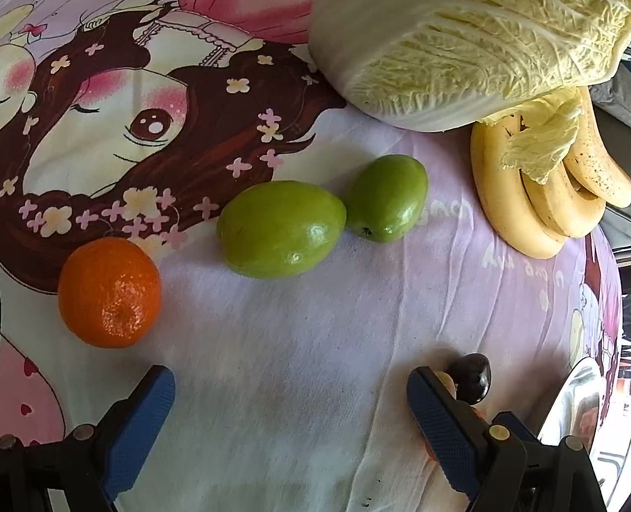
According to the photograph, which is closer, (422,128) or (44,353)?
(44,353)

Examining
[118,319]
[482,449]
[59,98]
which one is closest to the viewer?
[482,449]

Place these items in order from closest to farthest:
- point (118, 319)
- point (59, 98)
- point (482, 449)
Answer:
1. point (482, 449)
2. point (118, 319)
3. point (59, 98)

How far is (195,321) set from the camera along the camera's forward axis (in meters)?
0.117

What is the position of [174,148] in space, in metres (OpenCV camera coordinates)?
(-0.065, -0.053, 0.126)

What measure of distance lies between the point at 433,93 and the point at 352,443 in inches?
6.79

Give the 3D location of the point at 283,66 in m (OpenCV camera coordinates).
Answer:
(-0.017, -0.115, 0.158)

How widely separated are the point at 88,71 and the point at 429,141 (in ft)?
0.704

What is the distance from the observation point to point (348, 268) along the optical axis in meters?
0.148

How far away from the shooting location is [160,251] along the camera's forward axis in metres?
0.118

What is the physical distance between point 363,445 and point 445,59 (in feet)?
0.599

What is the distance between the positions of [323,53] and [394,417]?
0.196 meters

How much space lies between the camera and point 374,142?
16.8cm

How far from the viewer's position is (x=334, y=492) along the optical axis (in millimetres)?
120

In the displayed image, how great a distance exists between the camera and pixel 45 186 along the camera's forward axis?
0.329ft

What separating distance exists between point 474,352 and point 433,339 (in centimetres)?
3.9

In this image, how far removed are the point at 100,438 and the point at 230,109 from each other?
15.1cm

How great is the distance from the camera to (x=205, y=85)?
0.445ft

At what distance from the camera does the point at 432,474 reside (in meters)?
0.143

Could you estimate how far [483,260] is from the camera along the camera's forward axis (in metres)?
0.185

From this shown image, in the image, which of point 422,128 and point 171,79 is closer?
point 171,79

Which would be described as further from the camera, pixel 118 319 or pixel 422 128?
pixel 422 128

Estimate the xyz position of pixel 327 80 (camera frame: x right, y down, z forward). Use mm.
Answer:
(9, -104, 158)
